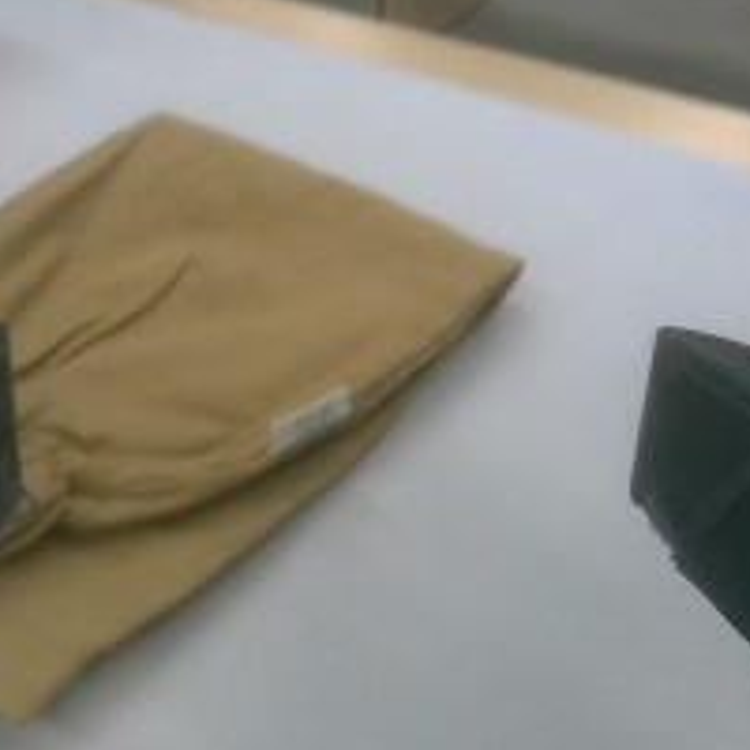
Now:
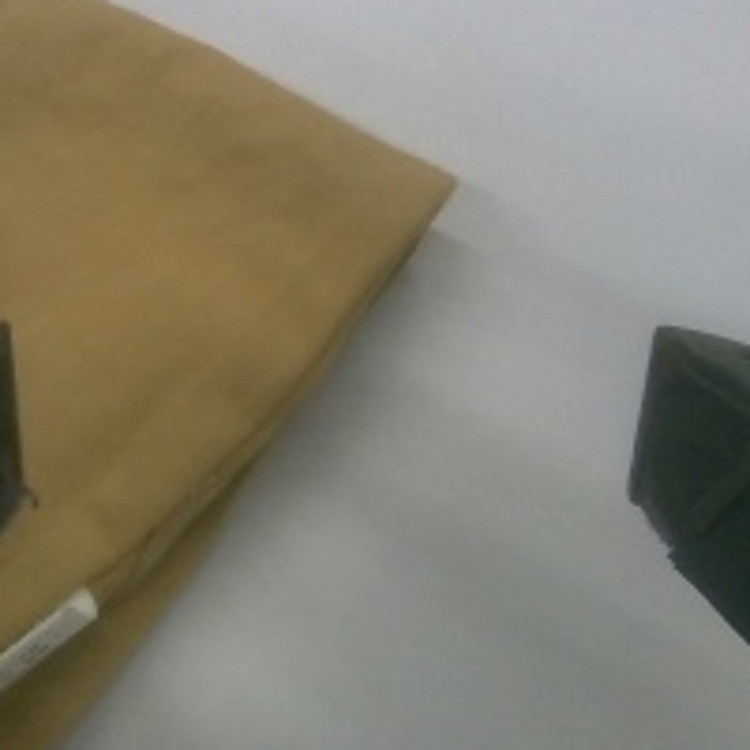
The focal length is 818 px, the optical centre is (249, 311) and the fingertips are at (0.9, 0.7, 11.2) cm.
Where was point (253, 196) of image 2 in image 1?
[413, 261]
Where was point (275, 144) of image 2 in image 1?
[425, 240]
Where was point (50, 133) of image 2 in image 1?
[294, 230]
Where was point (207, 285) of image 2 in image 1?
[384, 300]
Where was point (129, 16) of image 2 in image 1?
[343, 178]
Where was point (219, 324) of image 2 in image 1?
[396, 311]
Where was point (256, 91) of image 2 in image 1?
[415, 215]
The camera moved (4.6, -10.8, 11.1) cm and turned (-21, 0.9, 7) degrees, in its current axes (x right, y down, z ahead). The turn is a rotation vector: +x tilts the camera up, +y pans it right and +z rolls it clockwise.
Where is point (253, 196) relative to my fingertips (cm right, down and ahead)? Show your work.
In image 1: (413, 261)
Lens distortion: small
With the camera's turn undone = (413, 261) rotated by (21, -0.9, -7) degrees = (388, -82)
Disparity in y = -82 - 196 = -278 px
Pixels from centre = -82 - 311 = -393 px
Depth = (focal length × move down - pixels from centre × move ahead) / disparity = (818 × (-10.8) - (-393) × 11.1) / (-278) = (-8834.4 - (-4362.3)) / (-278) = -4472.1 / (-278) = 16.1 cm
Right of the camera = (x - centre x) × depth / focal length = (253 - 249) × 16.1 / 818 = 0.1 cm
Down from the camera = (y - centre y) × depth / focal length = (196 - 311) × 16.1 / 818 = -2.3 cm
Offset = (right, down, depth) - fingertips = (0.1, -2.3, 16.1) - (0.9, 0.7, 11.2) = (-0.8, -3.0, 4.9) cm
Would closing now pinch that exact spot? no
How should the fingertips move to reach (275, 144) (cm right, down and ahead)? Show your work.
In image 1: (425, 240)
Lens distortion: small
With the camera's turn undone = (425, 240) rotated by (21, -0.9, -7) degrees = (400, -110)
Disparity in y = -110 - 144 = -254 px
Pixels from centre = -110 - 311 = -421 px
Depth = (focal length × move down - pixels from centre × move ahead) / disparity = (818 × (-10.8) - (-421) × 11.1) / (-254) = (-8834.4 - (-4673.1)) / (-254) = -4161.3 / (-254) = 16.4 cm
Right of the camera = (x - centre x) × depth / focal length = (275 - 249) × 16.4 / 818 = 0.5 cm
Down from the camera = (y - centre y) × depth / focal length = (144 - 311) × 16.4 / 818 = -3.3 cm
Offset = (right, down, depth) - fingertips = (0.5, -3.3, 16.4) - (0.9, 0.7, 11.2) = (-0.4, -4.0, 5.2) cm
Would closing now pinch that exact spot? no
